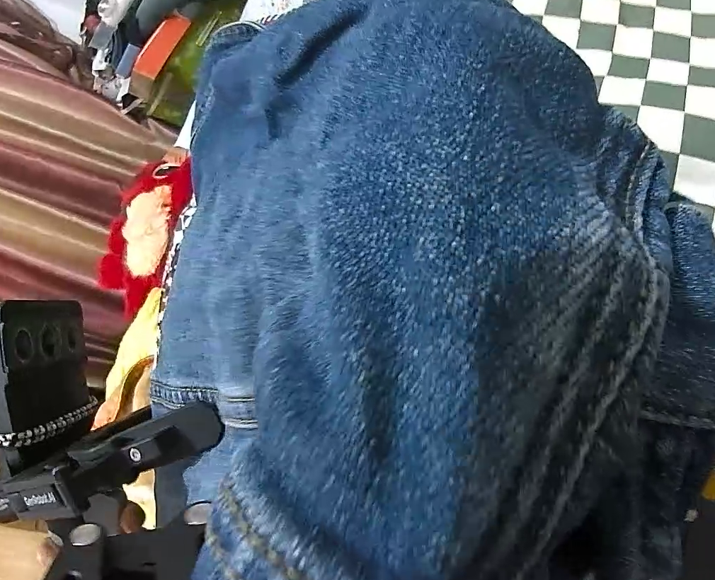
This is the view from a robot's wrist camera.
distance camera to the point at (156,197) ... 649 millimetres
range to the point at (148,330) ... 488 millimetres
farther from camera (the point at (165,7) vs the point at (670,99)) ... the point at (165,7)
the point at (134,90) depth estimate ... 1294 millimetres
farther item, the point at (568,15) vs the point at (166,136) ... the point at (166,136)
